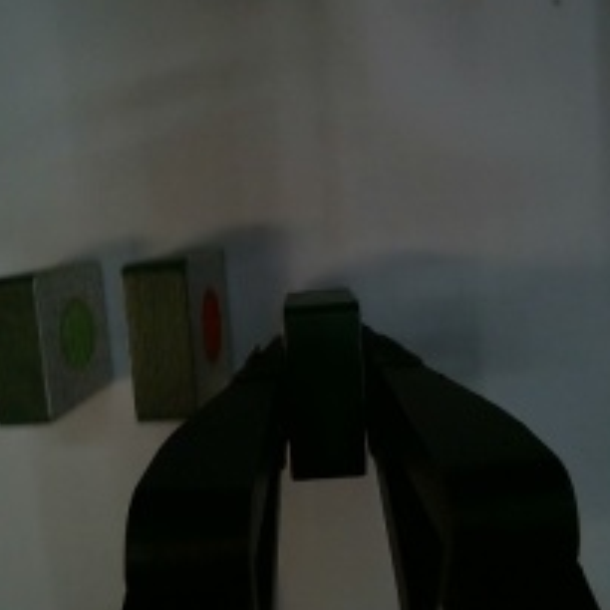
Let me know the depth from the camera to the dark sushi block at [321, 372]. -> The dark sushi block at [321, 372] sits about 0.104 metres away.
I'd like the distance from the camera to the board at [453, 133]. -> 0.157 metres.
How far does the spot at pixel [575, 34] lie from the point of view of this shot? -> 0.150 metres, roughly.
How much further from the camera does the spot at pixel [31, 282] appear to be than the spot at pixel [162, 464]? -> Close to 0.065 metres.
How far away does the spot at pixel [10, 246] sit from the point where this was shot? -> Maybe 0.183 metres.
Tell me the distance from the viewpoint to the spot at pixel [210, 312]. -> 0.155 metres, roughly.
